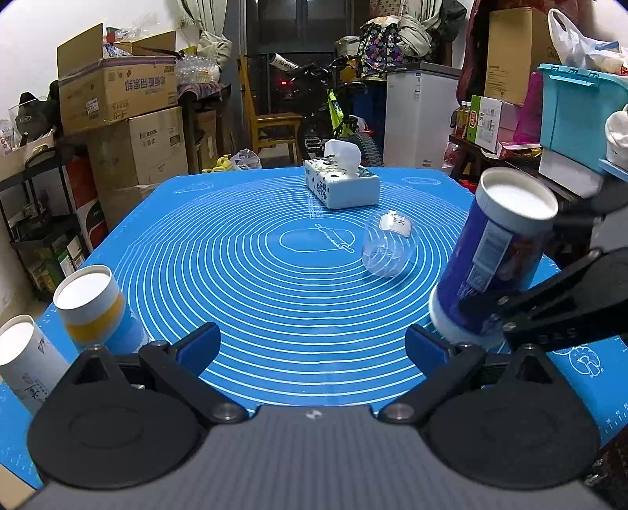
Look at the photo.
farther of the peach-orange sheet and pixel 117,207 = not in view
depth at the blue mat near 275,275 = 30.5cm
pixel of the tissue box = 342,184
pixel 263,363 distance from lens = 20.8cm
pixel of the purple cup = 493,259
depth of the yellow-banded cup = 14.0cm
